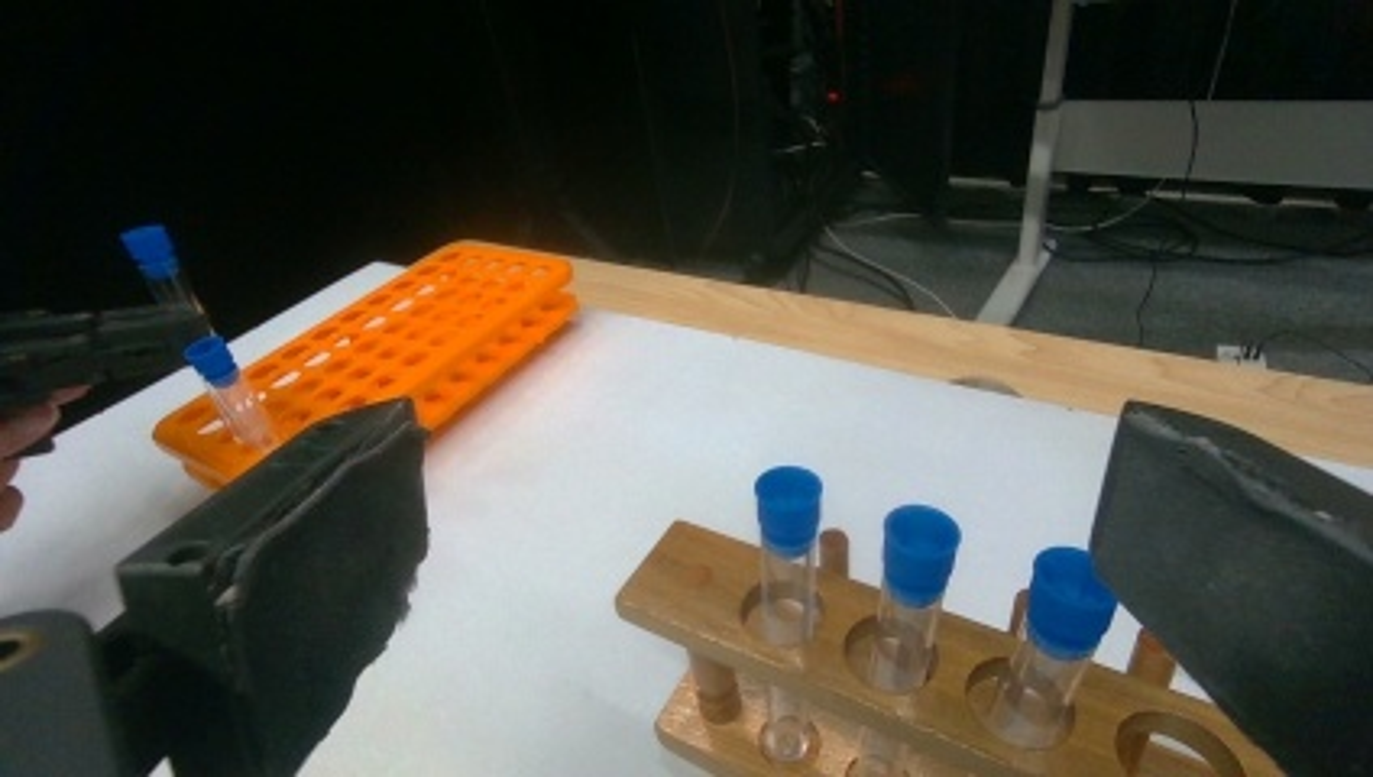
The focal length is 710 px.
<question>If a laser pointer held at the blue-capped tube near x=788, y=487 put its dot on the blue screw cap near x=1070, y=594, in which direction across the image was it shining, left or right?</question>
<answer>right</answer>
<question>Suppose the blue-capped tube is dragged straight away from the blue screw cap near x=1070, y=594. Which way does it move in the camera's view, right or left?</question>
<answer>left</answer>
